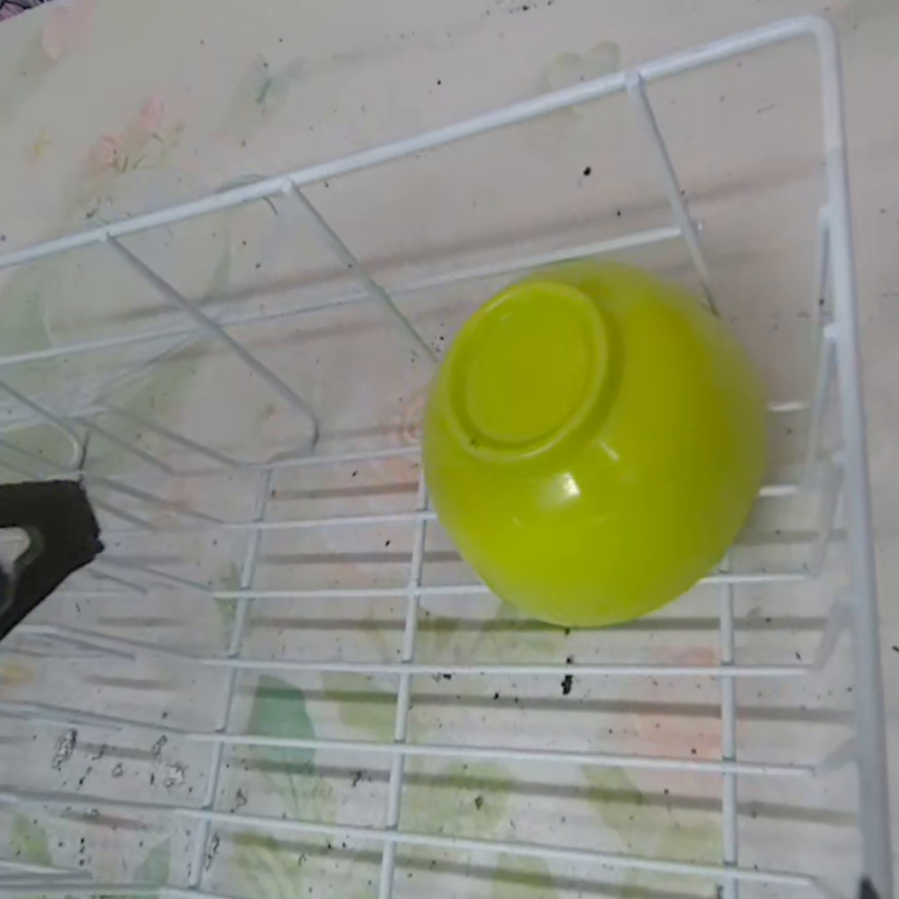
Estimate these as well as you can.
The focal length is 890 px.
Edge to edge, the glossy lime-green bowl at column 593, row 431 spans 9.8 cm.
